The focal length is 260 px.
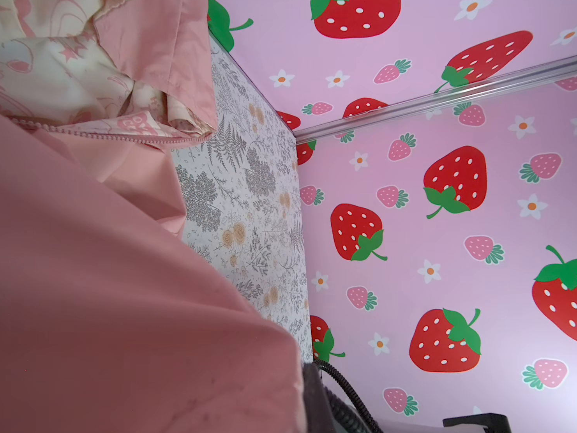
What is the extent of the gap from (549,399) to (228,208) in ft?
2.873

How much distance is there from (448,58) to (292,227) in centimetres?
56.2

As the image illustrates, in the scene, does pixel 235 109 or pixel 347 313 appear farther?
pixel 347 313

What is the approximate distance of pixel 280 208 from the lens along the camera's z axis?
2.249 feet

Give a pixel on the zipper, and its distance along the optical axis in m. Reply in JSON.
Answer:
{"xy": [106, 135], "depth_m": 0.238}

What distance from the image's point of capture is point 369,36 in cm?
57.0

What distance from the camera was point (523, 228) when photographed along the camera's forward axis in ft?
2.162

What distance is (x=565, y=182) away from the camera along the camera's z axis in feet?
2.091

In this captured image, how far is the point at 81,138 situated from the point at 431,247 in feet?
2.619

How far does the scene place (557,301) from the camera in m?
0.611

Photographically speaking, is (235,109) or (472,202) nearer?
(235,109)

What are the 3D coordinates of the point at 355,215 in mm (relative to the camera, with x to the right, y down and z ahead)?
(219, 0, 845)

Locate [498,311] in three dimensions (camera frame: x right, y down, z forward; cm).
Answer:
(55.9, 23.8, 65.9)

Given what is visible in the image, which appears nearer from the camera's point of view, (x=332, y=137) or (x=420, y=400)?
(x=420, y=400)

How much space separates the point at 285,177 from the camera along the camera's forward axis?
2.471 feet

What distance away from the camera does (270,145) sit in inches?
26.78

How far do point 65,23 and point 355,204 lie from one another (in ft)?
2.465

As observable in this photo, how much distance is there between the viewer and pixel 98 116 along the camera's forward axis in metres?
0.253
